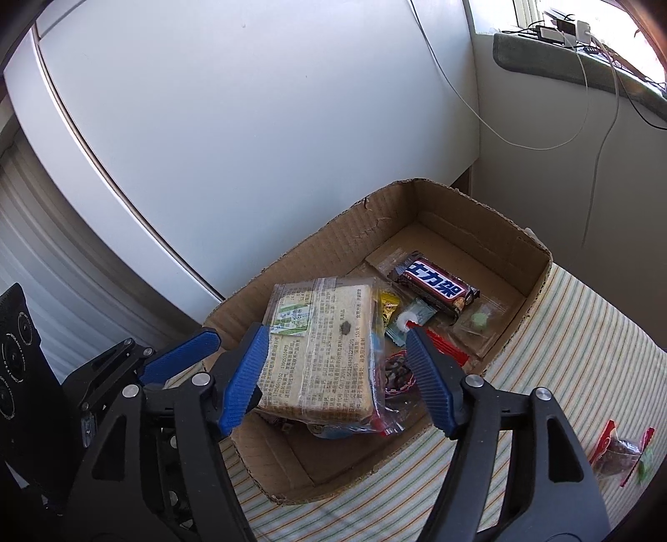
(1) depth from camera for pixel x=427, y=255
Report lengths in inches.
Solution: 9.7 in.
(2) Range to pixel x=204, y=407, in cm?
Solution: 6.5 cm.
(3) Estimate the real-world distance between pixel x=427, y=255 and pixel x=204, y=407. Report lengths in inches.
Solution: 9.2 in.
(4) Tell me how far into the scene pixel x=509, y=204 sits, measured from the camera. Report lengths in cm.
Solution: 53.2 cm.
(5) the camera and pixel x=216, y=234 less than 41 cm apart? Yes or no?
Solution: Yes.
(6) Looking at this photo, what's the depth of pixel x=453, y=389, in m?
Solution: 0.069 m.
